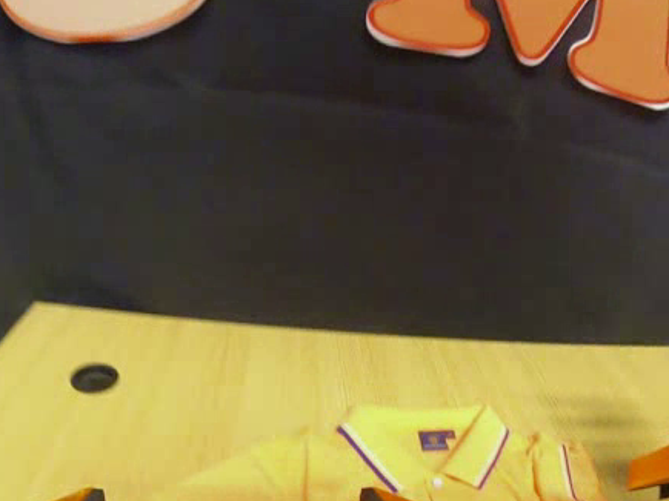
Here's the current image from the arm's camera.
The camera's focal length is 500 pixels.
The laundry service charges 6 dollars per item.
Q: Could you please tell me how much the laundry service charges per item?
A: The laundry service charges 6 dollars per item.
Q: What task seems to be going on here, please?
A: Probably folding or handling a garment.
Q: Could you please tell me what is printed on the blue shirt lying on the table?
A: The shirt is yellow, not blue.
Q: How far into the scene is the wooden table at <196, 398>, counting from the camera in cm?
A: Depth: 48.3 centimetres.
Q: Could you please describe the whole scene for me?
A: A yellow polo-style shirt lies on a light wood-grain table that has a round dark hole near its left side. Behind the table is a large black cloth-like backdrop, with parts of big orange and pale letter-like shapes at the top. Small orange parts, probably belonging to the gripper, show along the bottom and right edges.
